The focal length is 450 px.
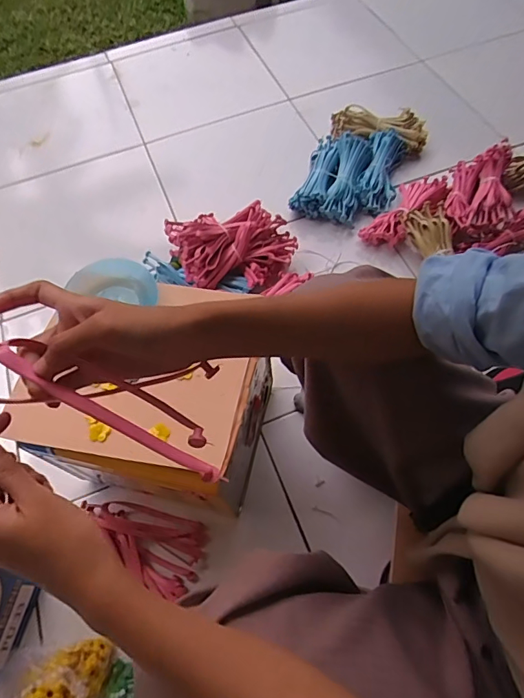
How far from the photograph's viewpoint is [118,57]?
1227 millimetres

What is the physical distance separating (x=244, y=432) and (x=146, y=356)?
1.242ft

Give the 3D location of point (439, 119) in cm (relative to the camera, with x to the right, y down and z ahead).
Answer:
(50.5, -65.5, 128.0)

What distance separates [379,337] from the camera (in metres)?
0.36

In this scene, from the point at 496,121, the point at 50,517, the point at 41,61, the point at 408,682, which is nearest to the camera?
the point at 50,517

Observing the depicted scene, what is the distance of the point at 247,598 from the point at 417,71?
4.129ft

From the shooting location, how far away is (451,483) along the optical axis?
1.497ft

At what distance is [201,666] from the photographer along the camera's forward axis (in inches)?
10.46

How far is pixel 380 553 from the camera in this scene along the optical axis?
0.67 m

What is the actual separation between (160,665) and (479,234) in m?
0.83

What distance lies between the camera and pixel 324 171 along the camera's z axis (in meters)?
0.94

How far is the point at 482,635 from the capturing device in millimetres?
391

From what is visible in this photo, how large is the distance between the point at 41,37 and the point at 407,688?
2.24m

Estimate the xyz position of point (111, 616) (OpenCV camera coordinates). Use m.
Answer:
(-0.088, 0.156, 0.266)

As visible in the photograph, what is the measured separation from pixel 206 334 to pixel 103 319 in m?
0.07

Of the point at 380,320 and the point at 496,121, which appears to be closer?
the point at 380,320

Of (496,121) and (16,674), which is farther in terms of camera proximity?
(496,121)

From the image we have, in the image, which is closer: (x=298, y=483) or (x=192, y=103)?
(x=298, y=483)

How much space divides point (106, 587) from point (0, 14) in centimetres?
228.5

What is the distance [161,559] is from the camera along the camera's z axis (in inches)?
26.70

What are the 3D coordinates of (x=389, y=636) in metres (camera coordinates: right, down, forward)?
(0.104, 0.234, 0.371)

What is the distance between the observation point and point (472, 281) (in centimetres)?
31.5

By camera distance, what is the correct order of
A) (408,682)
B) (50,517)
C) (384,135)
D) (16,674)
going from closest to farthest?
1. (50,517)
2. (408,682)
3. (16,674)
4. (384,135)
